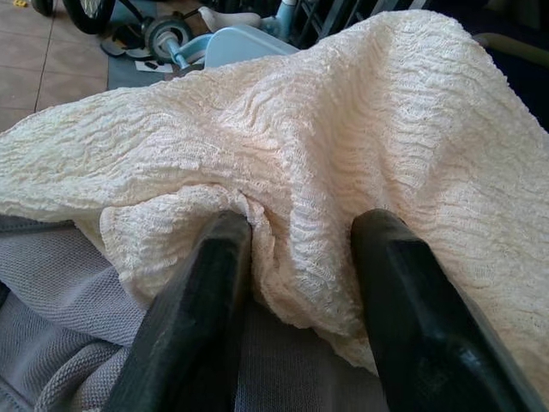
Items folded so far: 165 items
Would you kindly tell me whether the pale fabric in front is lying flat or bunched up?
It is bunched up and wrinkled.

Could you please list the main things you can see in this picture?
I can see a cream textured cloth, a grey fabric, two black gripper fingers, a tiled floor and some light blue objects in the background.

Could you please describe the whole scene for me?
Two dark gripper fingers are pressed against a cream, crinkly-textured fabric that is bunched up between them. A greyish fabric lies beneath it on the left. In the background there is a tiled floor, along with some light blue items and what looks like part of a wheel.

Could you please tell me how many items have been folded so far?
165 items

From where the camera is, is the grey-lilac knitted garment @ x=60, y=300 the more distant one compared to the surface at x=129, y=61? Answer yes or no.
No.

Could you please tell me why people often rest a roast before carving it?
Resting lets the juices settle back through the meat, so it stays moister when it is carved.

